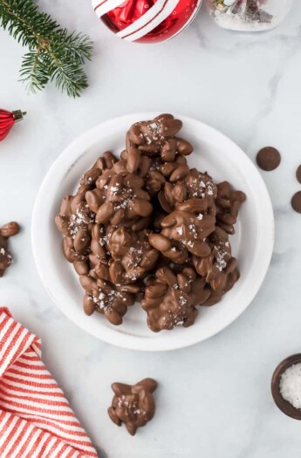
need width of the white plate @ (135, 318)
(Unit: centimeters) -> 21.5 centimetres
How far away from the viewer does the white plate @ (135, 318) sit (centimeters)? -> 87.0 centimetres
